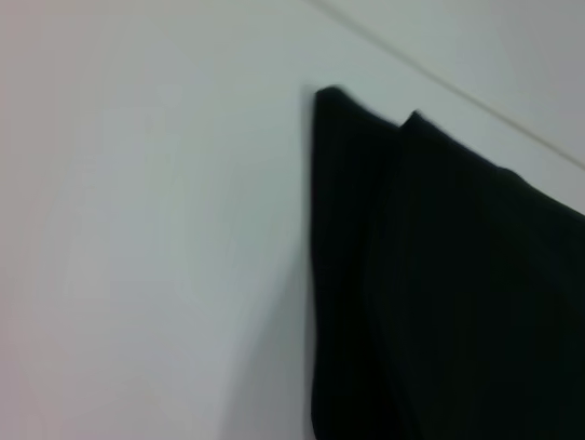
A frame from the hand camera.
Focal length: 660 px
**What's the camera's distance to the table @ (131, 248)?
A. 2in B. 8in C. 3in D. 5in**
B. 8in

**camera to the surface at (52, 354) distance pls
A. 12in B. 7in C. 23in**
B. 7in

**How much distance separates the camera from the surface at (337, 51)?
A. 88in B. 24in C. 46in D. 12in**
D. 12in

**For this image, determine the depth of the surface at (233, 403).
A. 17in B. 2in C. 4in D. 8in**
D. 8in

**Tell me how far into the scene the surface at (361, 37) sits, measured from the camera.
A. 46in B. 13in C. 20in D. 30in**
B. 13in

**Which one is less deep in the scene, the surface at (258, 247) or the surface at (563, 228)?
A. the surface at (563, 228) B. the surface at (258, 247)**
B. the surface at (258, 247)

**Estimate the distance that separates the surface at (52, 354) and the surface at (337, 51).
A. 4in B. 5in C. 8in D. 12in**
C. 8in

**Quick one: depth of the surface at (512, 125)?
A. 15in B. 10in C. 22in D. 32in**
A. 15in

